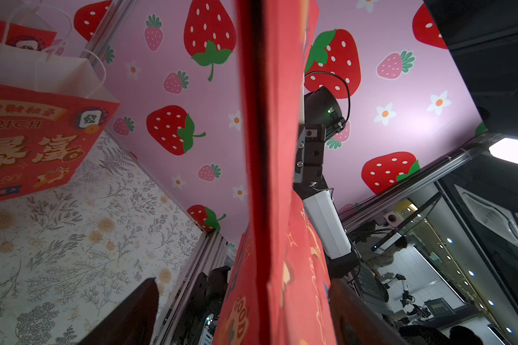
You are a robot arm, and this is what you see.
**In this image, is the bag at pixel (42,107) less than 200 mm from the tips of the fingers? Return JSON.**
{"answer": false}

